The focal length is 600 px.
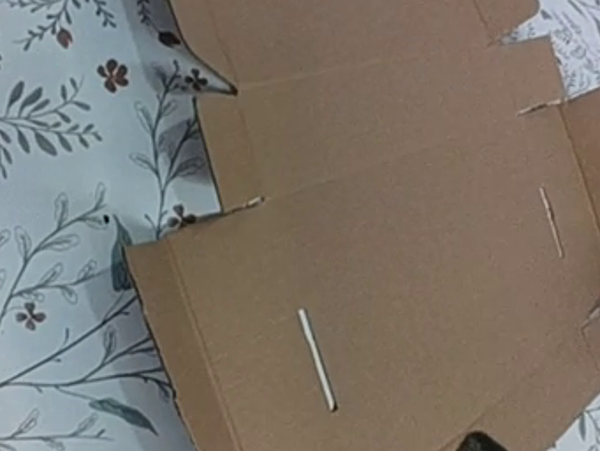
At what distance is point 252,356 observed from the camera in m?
0.296

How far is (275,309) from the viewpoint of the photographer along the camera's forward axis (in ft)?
1.015

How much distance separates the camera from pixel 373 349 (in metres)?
0.342

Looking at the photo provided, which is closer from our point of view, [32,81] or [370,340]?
[32,81]

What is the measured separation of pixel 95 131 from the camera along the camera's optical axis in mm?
271

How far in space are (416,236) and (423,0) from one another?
18.2 centimetres

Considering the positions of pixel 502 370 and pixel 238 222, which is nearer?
pixel 238 222

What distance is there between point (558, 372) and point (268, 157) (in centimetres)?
29.2

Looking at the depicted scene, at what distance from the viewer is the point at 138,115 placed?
28.5 cm

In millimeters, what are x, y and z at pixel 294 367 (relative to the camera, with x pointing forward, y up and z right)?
(310, -74, -2)

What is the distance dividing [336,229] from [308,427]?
4.33 inches

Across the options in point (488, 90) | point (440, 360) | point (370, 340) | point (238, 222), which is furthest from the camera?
point (488, 90)

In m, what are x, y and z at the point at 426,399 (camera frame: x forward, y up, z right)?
(0.359, -0.107, 0.080)

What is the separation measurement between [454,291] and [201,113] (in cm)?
21.4

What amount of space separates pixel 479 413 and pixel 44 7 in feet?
1.187

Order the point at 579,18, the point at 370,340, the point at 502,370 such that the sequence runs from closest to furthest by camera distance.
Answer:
1. the point at 370,340
2. the point at 502,370
3. the point at 579,18

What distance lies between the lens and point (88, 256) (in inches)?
10.25

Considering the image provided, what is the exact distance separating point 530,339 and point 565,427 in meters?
0.078

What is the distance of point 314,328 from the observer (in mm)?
321

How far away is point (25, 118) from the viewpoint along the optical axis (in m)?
0.253

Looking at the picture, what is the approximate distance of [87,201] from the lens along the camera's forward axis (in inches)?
10.40

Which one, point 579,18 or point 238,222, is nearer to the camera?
point 238,222

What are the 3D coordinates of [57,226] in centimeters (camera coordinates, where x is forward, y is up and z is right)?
(25.4, -0.2, -10.9)
